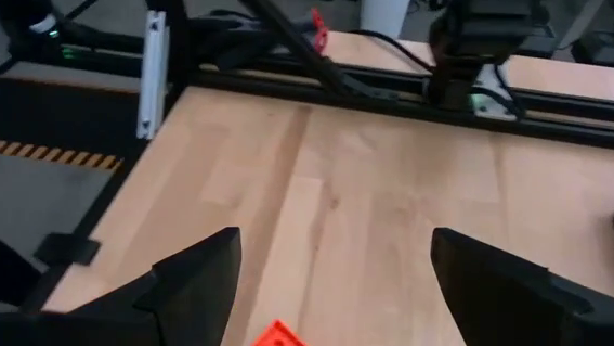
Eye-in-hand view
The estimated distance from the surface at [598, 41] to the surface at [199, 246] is 2309 mm.
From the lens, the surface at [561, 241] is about 358 mm away.
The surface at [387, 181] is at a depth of 404 mm.
